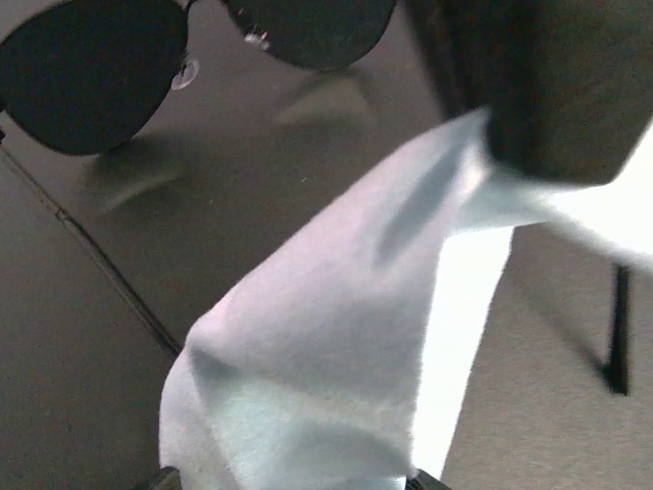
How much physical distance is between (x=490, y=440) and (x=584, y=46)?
0.385ft

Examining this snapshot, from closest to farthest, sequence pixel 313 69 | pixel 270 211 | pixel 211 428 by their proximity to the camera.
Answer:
pixel 211 428 → pixel 270 211 → pixel 313 69

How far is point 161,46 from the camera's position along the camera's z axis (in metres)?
0.137

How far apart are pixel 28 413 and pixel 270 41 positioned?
0.142 metres

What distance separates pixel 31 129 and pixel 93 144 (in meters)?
0.021

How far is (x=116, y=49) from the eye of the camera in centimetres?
12.9

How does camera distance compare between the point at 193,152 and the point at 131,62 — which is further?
the point at 193,152

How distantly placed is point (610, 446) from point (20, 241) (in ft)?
0.623

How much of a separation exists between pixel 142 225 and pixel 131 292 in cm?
2.4

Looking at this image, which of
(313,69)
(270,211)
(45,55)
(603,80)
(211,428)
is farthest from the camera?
(313,69)

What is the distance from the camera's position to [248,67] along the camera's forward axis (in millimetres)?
178

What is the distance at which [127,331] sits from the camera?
132 mm

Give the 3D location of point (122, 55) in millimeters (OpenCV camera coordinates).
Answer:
(-62, -58, 131)

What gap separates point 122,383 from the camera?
12.5 centimetres

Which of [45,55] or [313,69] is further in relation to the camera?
[313,69]

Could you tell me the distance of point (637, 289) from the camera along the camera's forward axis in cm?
14.3

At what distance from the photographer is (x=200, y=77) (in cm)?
17.6

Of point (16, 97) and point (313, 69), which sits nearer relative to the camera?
point (16, 97)

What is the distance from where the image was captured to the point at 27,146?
6.28 inches

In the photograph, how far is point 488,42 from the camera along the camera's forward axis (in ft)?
0.103

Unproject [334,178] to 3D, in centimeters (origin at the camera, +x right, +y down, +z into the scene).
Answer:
(0.2, -2.3, 15.7)

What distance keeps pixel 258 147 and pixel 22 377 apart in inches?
4.19

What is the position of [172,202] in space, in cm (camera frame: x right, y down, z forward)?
(-5.4, -1.5, 15.1)
